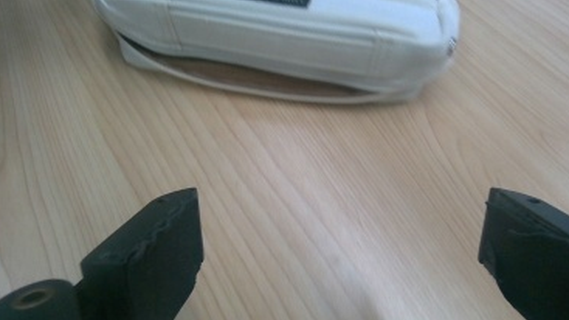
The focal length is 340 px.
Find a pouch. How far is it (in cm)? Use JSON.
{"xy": [293, 34], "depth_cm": 18.2}
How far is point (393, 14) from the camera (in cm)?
18.2
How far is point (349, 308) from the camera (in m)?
0.16
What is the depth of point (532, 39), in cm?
25.4
